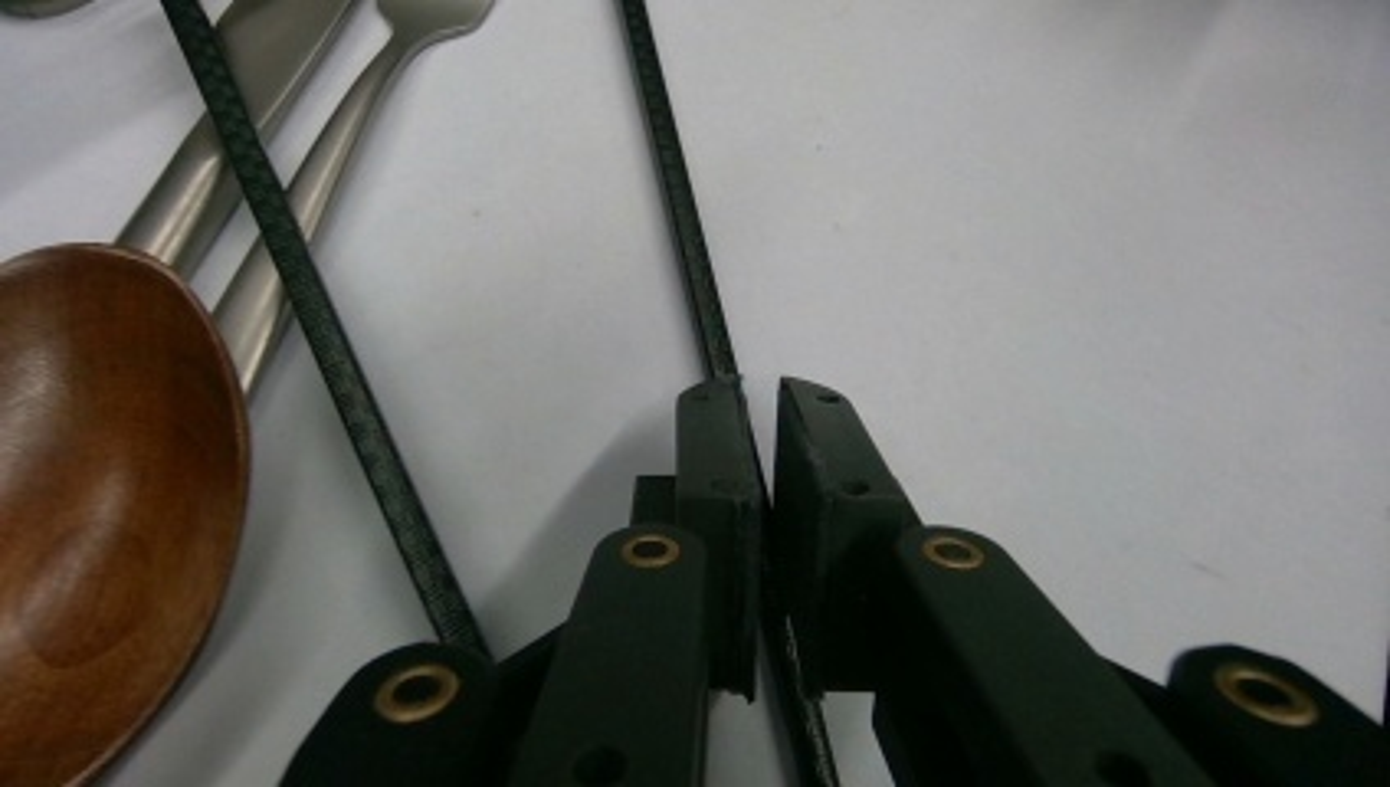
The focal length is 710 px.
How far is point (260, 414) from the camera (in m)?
0.108
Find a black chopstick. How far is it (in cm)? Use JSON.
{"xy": [683, 231], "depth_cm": 13.6}
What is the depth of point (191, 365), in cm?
8.9
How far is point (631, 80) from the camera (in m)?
0.154
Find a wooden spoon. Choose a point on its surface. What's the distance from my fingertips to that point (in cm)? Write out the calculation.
Where the fingertips would meet: pixel (755, 440), depth: about 11.4 cm
Wooden spoon: pixel (99, 493), depth: about 8.6 cm
Ahead = object depth - fingertip depth = 8.6 - 11.4 = -2.8 cm
Right of the fingertips: about -8.2 cm
Down from the fingertips: about 0.5 cm
Distance = sqrt(ahead^2 + right^2 + down^2) = sqrt((-2.8)^2 + (-8.2)^2 + 0.5^2) = 8.7 cm
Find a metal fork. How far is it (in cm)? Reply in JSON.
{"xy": [329, 181], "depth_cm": 12.8}
